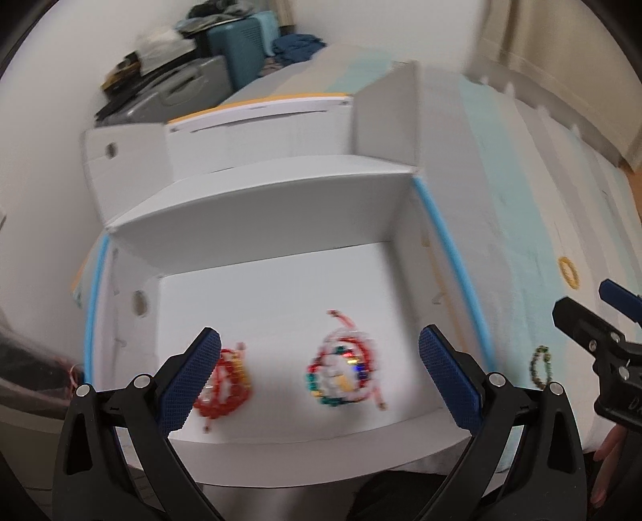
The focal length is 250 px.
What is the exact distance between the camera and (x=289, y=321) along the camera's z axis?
274 millimetres

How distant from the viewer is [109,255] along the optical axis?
0.639 ft

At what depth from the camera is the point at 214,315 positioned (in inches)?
10.95

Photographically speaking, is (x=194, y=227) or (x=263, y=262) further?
(x=263, y=262)

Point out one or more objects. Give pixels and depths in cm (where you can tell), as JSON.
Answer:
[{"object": "multicoloured white-and-red bracelet", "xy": [341, 369]}, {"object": "white cardboard box", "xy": [281, 229], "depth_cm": 26.7}, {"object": "red bead bracelet", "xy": [225, 385]}]

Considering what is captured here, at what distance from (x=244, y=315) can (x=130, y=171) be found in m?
0.25

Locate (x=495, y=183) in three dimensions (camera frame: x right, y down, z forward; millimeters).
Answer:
(377, -173, 410)

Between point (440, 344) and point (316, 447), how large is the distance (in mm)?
182

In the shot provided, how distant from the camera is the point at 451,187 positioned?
0.39 meters

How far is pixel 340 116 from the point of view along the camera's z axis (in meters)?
0.39

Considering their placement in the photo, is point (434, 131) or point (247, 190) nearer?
point (247, 190)

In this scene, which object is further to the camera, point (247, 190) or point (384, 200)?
point (384, 200)

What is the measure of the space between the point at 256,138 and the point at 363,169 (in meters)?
0.26

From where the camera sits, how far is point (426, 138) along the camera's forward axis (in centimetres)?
48.0

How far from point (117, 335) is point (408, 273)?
0.34 meters

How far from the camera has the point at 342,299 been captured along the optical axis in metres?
0.29

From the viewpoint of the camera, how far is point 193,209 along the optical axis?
21.3 centimetres

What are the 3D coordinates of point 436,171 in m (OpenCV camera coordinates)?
(0.225, -0.177, 0.413)
